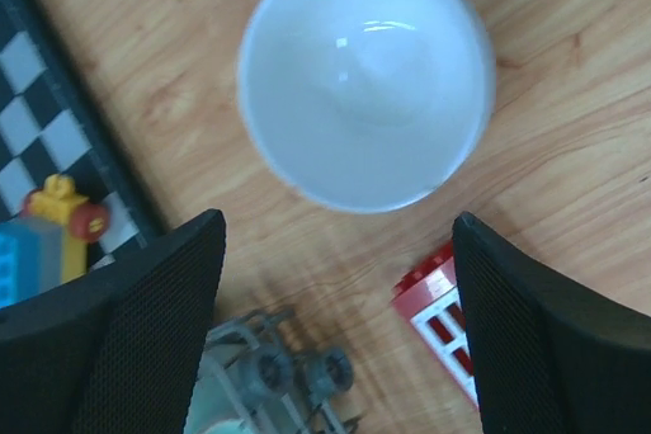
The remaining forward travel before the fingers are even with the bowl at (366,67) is 5.9 in.
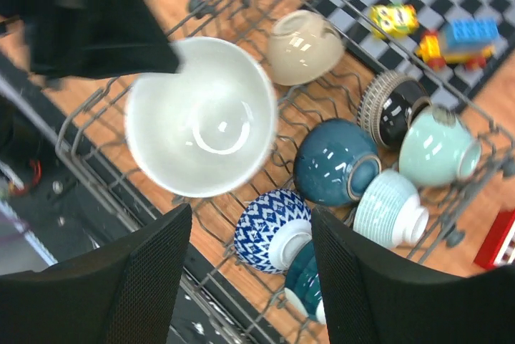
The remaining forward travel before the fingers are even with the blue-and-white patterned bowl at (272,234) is 3.7 in.
